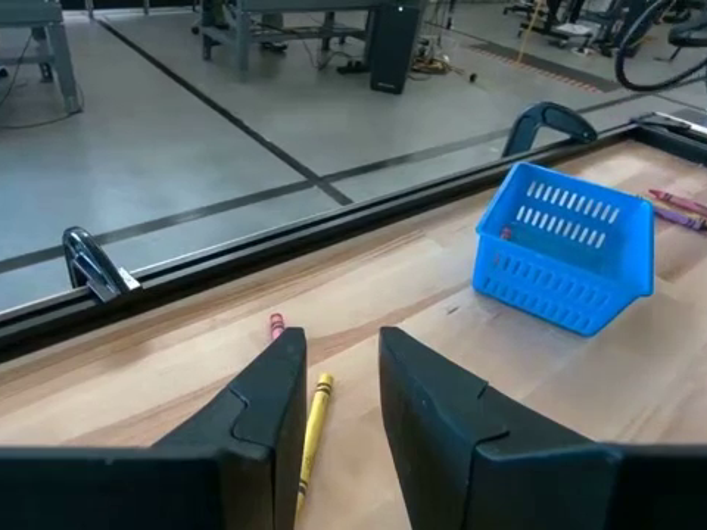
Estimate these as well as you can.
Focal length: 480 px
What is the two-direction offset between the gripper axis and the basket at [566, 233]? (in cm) right: 23.0; down: 6.2
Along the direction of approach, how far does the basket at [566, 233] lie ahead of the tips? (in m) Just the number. 0.323
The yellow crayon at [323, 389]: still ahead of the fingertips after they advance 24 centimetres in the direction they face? no
